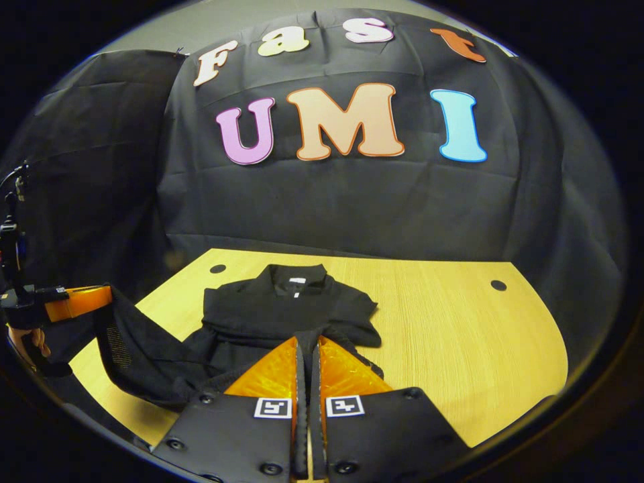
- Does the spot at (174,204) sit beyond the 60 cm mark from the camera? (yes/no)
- Yes
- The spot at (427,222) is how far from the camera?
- 66 cm, roughly.
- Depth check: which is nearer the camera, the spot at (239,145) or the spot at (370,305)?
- The spot at (370,305) is closest.
